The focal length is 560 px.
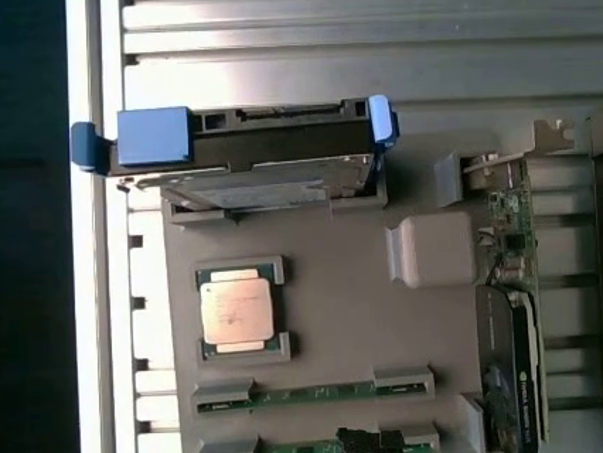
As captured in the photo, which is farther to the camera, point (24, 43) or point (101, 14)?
point (24, 43)

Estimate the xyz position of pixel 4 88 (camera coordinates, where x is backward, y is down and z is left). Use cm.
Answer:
(-127.9, -30.4, 65.1)

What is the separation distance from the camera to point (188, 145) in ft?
0.684

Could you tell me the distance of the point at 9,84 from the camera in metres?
1.279

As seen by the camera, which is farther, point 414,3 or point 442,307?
point 414,3

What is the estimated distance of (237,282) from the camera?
0.343 metres

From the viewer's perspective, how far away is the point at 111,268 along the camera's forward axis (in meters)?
0.372

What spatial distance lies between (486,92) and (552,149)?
0.138 meters

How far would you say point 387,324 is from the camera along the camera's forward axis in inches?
13.74

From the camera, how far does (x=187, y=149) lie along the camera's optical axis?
0.681 ft

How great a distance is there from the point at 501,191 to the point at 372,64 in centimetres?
12.9

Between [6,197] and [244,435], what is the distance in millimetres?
1107

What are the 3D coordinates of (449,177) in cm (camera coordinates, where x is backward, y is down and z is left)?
(-32.4, -2.9, -8.7)

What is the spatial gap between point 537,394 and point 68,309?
1.140 metres

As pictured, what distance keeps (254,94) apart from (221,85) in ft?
0.073

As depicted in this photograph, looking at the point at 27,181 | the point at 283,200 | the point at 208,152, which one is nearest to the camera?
the point at 208,152

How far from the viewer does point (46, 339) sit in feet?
4.031

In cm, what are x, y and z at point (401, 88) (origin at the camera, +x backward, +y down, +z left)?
(-36.8, -9.2, -6.6)

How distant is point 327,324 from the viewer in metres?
0.351

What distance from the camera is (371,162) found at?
0.734ft

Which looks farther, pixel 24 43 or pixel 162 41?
pixel 24 43

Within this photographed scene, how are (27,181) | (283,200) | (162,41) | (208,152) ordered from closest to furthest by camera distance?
(208,152) < (283,200) < (162,41) < (27,181)

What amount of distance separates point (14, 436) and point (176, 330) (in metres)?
1.083
